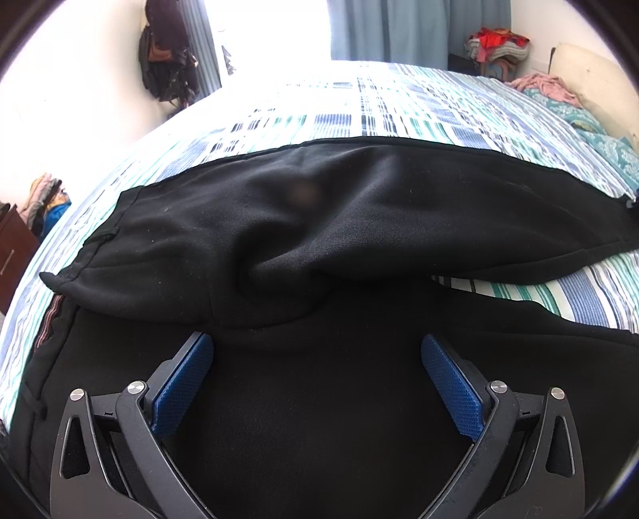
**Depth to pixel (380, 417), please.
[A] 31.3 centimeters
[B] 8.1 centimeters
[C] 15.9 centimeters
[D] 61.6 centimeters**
[B]

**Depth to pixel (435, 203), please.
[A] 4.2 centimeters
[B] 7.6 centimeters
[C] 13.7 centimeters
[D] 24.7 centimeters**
[C]

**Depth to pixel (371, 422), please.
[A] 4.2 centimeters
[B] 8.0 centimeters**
[B]

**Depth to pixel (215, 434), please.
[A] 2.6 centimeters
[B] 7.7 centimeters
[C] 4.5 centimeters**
[B]

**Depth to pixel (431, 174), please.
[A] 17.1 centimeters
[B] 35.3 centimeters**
[A]

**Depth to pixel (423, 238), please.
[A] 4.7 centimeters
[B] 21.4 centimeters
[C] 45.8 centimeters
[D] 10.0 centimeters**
[D]

